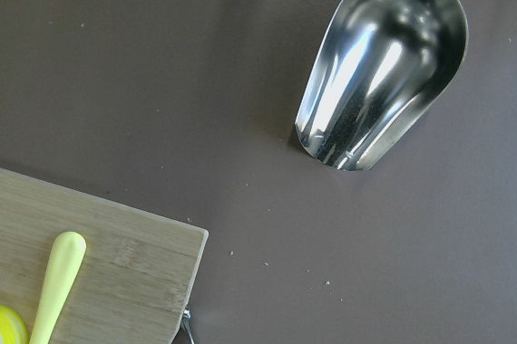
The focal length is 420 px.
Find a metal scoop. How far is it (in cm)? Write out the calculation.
Pixel: (392, 52)
Endpoints: (323, 41), (438, 94)
Span in the image = sqrt((438 - 323)^2 + (94 - 41)^2) = 127 px
Actual span ≈ 9.3 cm
Distance from the camera = focal length * actual span / span in the image = 420 * 9.3 / 127 = 30.8 cm
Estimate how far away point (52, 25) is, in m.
0.320
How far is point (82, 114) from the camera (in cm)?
32.4
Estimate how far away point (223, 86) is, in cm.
32.9
